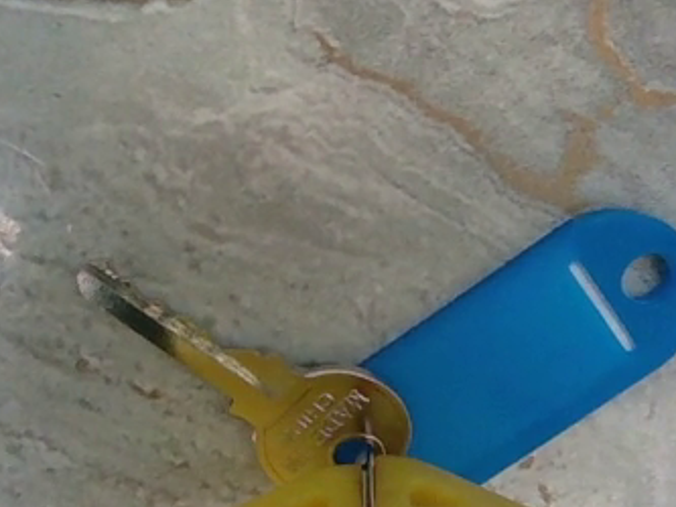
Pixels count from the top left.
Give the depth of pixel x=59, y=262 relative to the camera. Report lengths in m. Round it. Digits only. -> 0.08
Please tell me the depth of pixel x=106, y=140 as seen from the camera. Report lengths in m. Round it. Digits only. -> 0.08
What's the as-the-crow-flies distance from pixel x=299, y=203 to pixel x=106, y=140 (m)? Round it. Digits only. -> 0.02
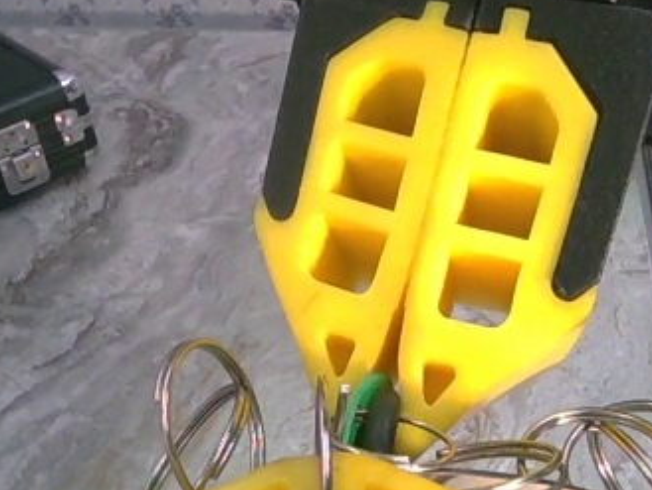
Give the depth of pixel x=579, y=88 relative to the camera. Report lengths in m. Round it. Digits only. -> 0.11
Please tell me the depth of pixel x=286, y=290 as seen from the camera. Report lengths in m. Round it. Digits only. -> 0.12
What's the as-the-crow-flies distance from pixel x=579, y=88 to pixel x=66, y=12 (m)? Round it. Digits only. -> 0.79
